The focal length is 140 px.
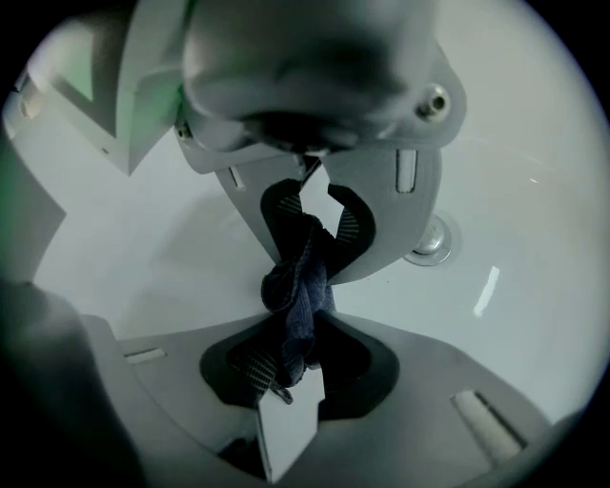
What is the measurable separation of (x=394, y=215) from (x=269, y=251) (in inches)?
3.72

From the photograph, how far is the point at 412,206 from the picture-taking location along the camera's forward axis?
0.06 metres

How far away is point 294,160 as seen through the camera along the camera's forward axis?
68mm

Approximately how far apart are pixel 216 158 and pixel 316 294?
107 mm

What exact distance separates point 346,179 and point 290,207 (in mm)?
55

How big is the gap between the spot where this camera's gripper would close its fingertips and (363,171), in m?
0.10

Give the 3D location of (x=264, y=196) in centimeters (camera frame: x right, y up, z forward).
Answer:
(-2.6, 2.9, 9.0)

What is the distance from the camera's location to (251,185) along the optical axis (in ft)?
0.28

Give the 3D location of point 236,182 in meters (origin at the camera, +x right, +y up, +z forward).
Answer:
(-0.046, 0.040, 0.089)

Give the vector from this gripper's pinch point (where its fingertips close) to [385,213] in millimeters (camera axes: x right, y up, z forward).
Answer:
(49, 68, -38)

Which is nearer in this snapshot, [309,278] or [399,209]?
[399,209]

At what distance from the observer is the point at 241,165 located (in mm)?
78

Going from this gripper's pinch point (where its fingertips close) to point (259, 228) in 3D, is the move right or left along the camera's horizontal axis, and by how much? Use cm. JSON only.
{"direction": "left", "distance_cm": 2.8}

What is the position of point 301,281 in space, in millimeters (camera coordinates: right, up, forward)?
(-2, -24, 84)

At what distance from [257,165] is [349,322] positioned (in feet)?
0.33

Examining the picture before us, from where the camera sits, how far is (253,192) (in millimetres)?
90

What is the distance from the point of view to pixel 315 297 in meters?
0.09

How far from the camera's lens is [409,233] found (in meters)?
0.07

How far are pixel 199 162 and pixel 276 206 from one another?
0.06 m

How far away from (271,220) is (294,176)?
3.9 cm

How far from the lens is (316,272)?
98 millimetres

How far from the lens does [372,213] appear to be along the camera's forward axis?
7.1 cm
